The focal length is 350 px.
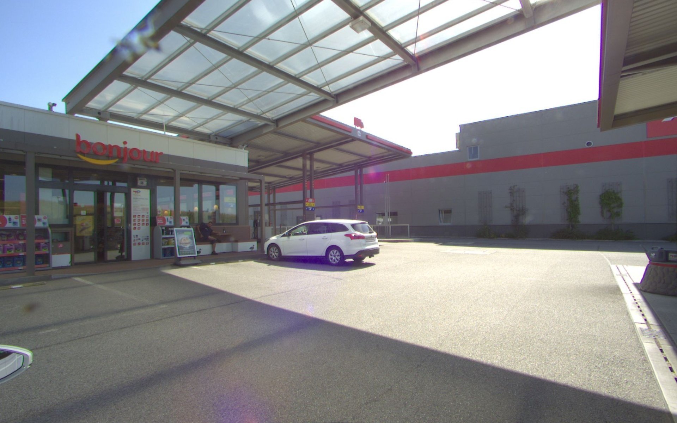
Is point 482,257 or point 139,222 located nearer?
point 139,222

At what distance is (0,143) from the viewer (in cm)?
799

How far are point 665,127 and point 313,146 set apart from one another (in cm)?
2196

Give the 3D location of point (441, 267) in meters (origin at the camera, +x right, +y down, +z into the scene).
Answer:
(3.31, 1.55, 11.19)

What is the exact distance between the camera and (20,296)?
21.7ft

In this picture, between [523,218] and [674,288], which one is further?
[523,218]

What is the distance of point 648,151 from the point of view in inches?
866

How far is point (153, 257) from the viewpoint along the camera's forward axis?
12.2 m

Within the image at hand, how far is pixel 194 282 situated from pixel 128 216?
5.38 m

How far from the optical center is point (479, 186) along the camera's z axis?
28071 millimetres

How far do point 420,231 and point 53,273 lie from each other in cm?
2662

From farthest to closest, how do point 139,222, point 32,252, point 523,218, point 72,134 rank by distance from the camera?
point 523,218 → point 139,222 → point 72,134 → point 32,252

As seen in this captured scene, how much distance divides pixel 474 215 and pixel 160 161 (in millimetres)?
24155

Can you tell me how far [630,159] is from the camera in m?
22.5

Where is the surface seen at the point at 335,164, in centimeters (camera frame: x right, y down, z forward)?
(-27, -413, 2768)

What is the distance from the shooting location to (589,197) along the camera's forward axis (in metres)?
23.8

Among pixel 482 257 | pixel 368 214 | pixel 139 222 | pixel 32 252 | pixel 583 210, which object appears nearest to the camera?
pixel 32 252

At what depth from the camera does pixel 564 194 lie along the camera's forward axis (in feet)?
80.8

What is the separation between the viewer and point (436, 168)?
30243 mm

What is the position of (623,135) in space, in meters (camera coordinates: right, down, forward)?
(18.68, -5.20, 22.73)

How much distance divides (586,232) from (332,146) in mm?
18325

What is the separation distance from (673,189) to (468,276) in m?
21.0

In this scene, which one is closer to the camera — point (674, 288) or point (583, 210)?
point (674, 288)
